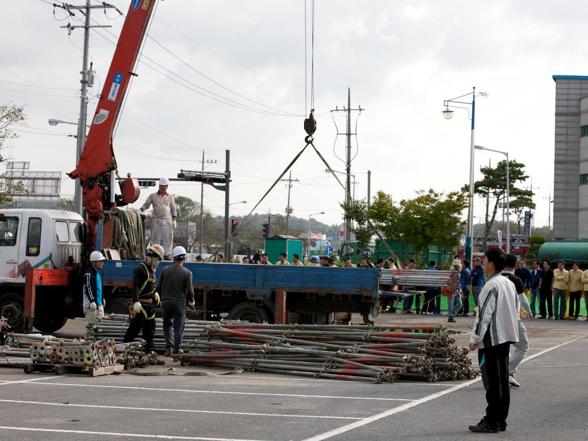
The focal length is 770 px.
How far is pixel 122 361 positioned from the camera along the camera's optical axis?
11.8m

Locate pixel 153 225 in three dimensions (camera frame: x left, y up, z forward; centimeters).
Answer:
(312, -11, 1721)

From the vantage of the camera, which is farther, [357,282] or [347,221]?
[347,221]

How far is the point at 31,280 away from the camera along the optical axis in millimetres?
15480

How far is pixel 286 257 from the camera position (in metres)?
31.6

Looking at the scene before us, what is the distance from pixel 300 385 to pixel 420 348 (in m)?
1.75

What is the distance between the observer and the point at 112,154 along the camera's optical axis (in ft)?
57.4

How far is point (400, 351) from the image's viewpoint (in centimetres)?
1108

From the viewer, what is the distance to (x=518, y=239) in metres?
72.8

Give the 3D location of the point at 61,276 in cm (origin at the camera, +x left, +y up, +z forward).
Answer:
(488, -118, 1631)

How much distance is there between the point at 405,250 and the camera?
1690 inches

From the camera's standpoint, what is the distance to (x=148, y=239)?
19.6 metres

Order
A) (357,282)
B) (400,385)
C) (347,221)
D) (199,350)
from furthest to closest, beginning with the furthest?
1. (347,221)
2. (357,282)
3. (199,350)
4. (400,385)

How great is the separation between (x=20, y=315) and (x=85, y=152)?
12.7ft

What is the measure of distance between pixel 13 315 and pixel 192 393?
7.96 m

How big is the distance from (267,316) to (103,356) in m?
4.81

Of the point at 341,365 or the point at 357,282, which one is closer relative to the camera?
the point at 341,365

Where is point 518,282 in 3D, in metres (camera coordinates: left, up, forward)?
(-3.19, -0.87, 10.93)

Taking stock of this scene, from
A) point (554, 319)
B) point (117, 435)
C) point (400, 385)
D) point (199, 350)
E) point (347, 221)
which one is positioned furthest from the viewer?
point (347, 221)

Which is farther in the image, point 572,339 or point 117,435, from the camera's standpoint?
point 572,339

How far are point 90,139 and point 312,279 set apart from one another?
6.17m

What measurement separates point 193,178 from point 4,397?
84.9 ft

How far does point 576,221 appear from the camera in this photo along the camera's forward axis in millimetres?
60791
